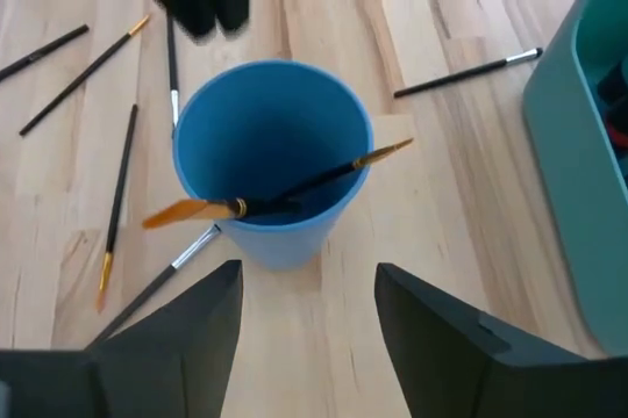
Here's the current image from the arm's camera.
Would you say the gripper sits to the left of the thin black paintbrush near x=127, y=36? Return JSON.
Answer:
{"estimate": false}
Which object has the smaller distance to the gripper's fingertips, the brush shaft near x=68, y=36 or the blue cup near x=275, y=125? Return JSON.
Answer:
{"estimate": "blue cup"}
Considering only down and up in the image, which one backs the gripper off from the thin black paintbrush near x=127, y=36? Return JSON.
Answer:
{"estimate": "down"}
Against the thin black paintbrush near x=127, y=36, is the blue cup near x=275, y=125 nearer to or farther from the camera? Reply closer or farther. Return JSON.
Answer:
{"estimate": "closer"}
